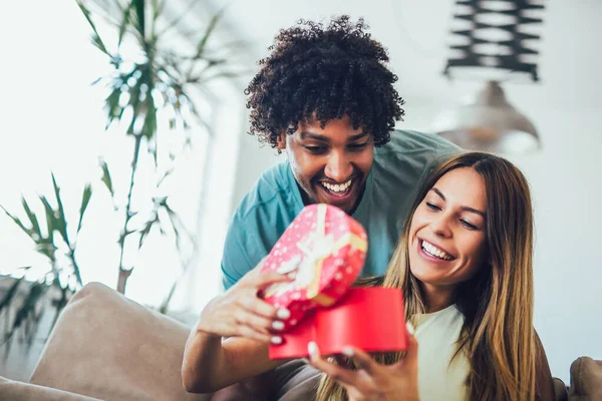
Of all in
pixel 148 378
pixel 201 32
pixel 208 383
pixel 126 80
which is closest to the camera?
pixel 208 383

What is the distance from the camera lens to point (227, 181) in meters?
4.02

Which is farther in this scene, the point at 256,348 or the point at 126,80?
the point at 126,80

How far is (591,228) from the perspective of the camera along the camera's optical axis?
4.27m

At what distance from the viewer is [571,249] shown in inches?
168

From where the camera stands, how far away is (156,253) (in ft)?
10.5

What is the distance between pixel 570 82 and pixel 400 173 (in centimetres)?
284

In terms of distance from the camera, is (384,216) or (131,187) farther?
(131,187)

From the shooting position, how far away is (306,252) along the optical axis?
839 millimetres

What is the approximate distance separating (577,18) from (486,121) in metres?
2.04

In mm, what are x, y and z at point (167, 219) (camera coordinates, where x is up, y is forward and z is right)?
(-68, 2471, -489)

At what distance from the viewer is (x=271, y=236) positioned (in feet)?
5.63

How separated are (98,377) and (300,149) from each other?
653 millimetres

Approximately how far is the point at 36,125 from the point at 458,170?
1645 mm

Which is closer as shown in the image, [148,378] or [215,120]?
[148,378]

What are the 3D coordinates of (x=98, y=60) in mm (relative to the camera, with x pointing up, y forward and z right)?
(579, 2797, -836)

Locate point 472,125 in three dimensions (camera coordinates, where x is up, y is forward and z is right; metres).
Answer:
(0.19, 1.69, 0.43)

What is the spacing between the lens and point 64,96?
8.48 ft

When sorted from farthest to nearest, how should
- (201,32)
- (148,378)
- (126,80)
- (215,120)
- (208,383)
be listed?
1. (215,120)
2. (201,32)
3. (126,80)
4. (148,378)
5. (208,383)

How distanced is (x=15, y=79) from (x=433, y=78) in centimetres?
263

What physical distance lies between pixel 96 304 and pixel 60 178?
1.06 metres

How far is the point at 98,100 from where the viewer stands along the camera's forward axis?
2.71 m

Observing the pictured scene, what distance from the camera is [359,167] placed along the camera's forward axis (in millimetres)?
1449
